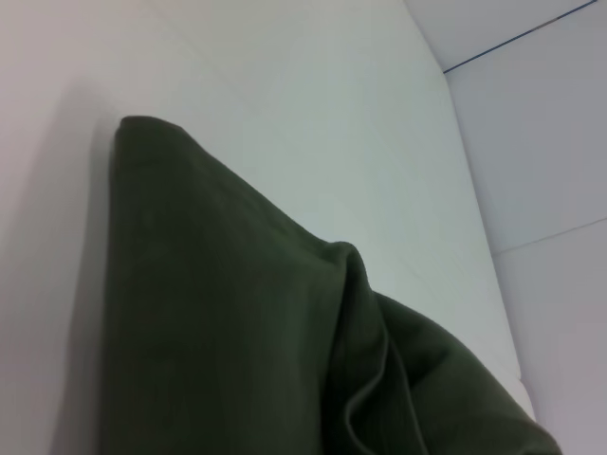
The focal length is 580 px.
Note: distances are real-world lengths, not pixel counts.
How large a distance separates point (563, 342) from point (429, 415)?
610 mm

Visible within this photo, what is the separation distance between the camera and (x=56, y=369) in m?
0.166

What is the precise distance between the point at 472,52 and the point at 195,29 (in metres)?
0.848

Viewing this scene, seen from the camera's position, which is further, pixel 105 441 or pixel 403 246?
pixel 403 246

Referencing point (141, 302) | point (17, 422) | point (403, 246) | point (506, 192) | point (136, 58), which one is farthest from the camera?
point (506, 192)

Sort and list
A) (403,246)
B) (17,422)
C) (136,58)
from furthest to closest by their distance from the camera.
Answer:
1. (403,246)
2. (136,58)
3. (17,422)

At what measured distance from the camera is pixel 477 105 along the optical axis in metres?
1.012

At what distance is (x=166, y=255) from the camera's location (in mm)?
182

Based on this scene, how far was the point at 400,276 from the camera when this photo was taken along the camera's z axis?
18.32 inches

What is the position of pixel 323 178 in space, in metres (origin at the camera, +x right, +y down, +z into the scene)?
(0.018, -0.036, 0.394)

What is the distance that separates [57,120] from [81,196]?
1.09 inches

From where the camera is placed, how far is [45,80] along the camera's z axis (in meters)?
0.201

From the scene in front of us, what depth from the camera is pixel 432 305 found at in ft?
1.711

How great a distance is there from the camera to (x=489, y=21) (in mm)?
989

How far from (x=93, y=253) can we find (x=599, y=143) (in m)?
0.857

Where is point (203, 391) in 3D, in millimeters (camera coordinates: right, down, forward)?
(-26, 45, 161)

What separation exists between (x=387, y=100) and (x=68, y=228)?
498 mm

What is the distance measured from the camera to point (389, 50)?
2.377 ft

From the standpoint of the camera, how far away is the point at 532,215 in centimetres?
87.3

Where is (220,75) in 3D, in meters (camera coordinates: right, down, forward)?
(-0.041, -0.085, 0.315)

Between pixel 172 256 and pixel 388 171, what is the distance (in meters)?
0.387

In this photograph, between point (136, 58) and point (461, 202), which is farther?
point (461, 202)

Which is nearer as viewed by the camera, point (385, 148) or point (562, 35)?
point (385, 148)
